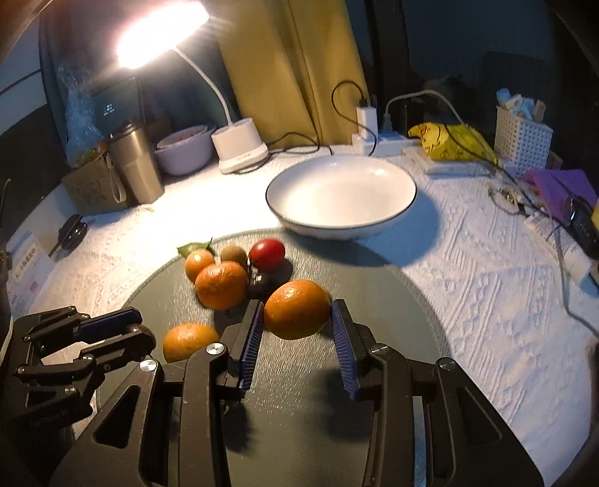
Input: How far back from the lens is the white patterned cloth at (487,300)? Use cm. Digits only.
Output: 14.3
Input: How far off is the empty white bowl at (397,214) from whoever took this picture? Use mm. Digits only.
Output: 195
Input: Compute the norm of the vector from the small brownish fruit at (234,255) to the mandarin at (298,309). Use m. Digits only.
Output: 0.109
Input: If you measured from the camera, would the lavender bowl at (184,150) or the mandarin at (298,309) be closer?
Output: mandarin
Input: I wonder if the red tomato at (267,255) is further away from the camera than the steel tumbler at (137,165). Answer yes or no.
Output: No
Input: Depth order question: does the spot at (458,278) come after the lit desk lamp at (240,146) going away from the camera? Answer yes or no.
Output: No
